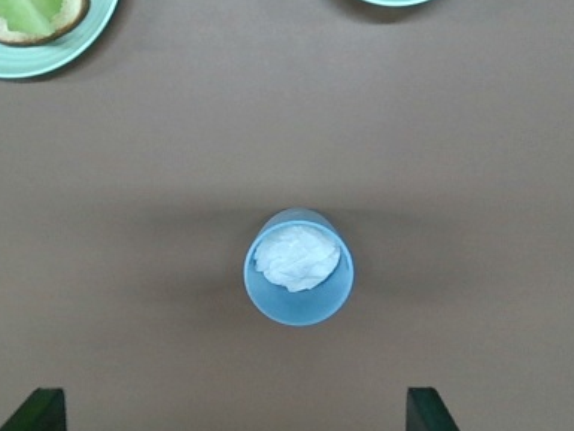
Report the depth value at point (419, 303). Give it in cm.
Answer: It's about 54.0 centimetres away.
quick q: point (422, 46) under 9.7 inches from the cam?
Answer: no
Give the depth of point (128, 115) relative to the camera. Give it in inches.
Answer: I'd estimate 19.7 inches.
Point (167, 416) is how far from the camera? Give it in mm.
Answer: Estimated at 566 millimetres.
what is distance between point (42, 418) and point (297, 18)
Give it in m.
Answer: It's about 0.412 metres.
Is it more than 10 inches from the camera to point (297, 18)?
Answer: yes
